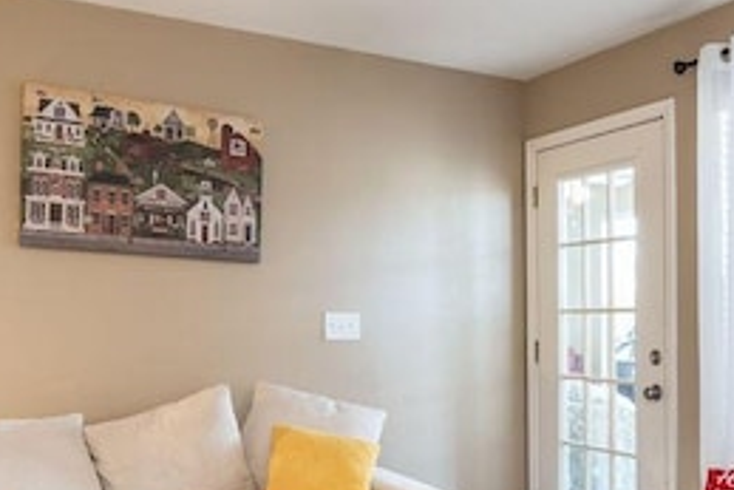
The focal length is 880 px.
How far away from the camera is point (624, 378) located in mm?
3945

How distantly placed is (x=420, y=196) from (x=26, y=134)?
1.75 metres

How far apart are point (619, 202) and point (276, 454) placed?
76.8 inches

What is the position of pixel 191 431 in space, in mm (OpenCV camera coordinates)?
(-678, 745, 3512)

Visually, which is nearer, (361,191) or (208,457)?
(208,457)

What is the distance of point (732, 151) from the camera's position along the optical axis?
3.35m

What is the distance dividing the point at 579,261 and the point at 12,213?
250cm

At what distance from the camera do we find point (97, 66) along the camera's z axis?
3.85m

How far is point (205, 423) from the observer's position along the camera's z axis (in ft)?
11.6

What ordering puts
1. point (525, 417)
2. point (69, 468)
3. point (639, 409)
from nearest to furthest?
point (69, 468) < point (639, 409) < point (525, 417)

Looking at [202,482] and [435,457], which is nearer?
[202,482]

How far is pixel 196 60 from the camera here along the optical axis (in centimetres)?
404

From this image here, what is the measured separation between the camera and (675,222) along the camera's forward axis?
370 centimetres

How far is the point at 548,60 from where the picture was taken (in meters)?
4.44

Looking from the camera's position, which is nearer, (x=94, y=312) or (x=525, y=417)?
(x=94, y=312)

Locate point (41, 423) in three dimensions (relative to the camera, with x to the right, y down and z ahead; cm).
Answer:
(-118, 67, 335)

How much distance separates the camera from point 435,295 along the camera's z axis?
4416 millimetres

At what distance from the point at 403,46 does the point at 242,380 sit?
1720mm

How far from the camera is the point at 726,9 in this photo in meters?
3.55

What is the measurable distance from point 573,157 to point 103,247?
221 cm

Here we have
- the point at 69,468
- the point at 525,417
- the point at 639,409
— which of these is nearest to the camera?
the point at 69,468

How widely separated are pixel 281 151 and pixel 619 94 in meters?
1.57

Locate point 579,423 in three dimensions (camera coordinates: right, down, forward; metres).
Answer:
(1.06, 0.89, 4.23)
